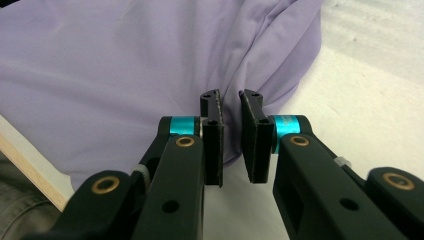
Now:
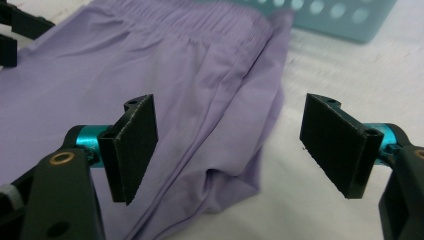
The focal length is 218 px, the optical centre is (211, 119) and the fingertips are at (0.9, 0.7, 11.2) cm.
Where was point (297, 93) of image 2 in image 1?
[345, 38]
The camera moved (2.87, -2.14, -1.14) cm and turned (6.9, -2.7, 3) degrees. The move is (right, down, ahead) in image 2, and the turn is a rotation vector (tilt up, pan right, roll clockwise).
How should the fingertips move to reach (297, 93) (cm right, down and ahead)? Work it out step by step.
Same point in image 1: (345, 38)
Lens distortion: small
With the camera's turn undone = (345, 38) rotated by (-6.9, 2.7, -3) degrees = (350, 58)
Parallax in x = 350 - 297 = 53 px
Pixels from centre = 350 - 211 = 139 px
Depth = (focal length * move right - pixels from centre * move ahead) / parallax = (218 * 2.87 - 139 * (-1.14)) / 53 = (625.66 - (-158.46)) / 53 = 784.12 / 53 = 14.8 cm
Right of the camera = (x - centre x) * depth / focal length = (297 - 211) * 14.8 / 218 = 5.8 cm
Down from the camera = (y - centre y) * depth / focal length = (93 - 119) * 14.8 / 218 = -1.8 cm
From the fingertips = (right, down, depth) - fingertips = (5.8, -1.8, 14.8) - (0.9, 0.7, 11.2) = (4.9, -2.5, 3.6) cm
If I closed now, would that point be between the fingertips? no
